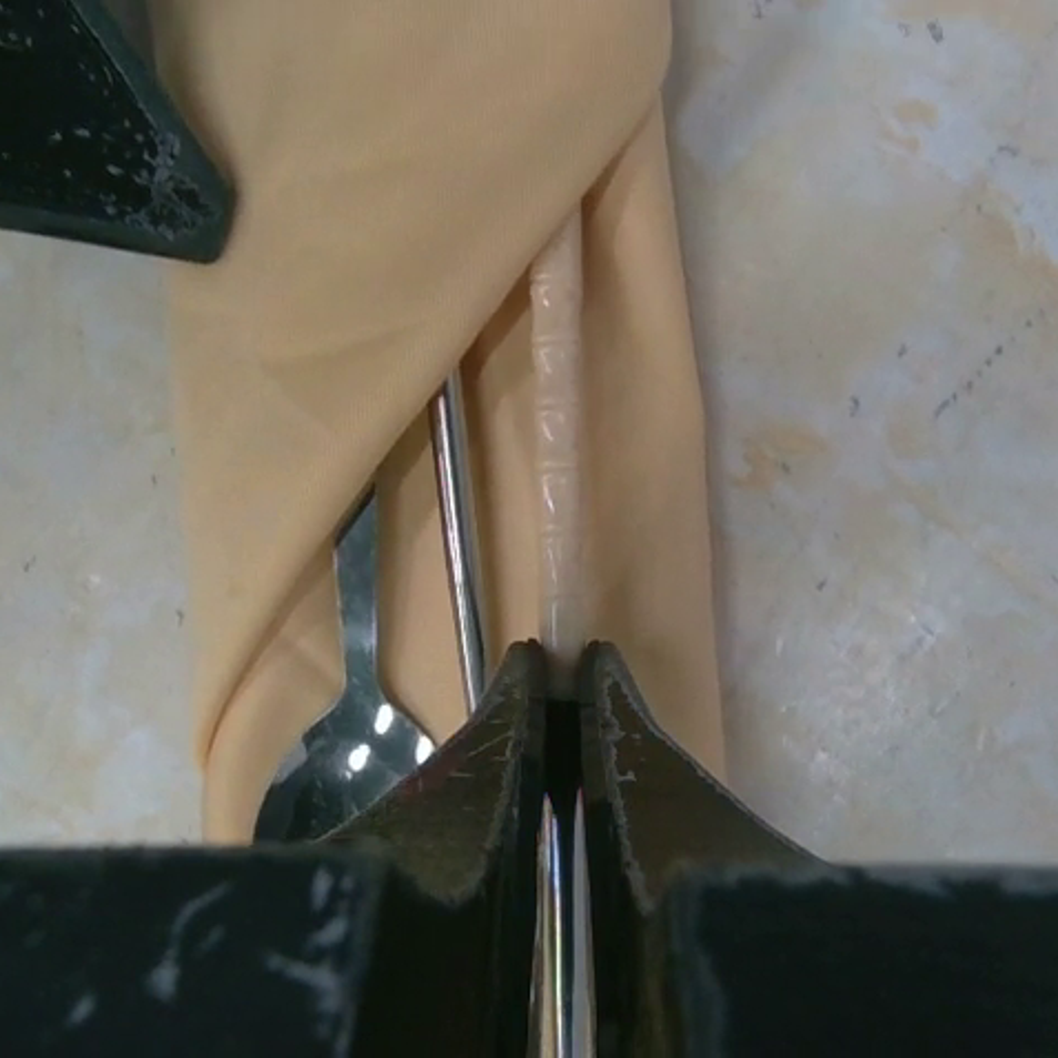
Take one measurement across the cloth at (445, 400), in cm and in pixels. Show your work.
Physical size ≈ 9.0 cm
Edges: (175, 419), (698, 383)
Size in pixels = √((698 − 175)² + (419 − 383)²) = 524 px
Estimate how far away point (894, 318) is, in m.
0.159
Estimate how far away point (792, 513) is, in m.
0.164
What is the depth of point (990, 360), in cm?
15.8
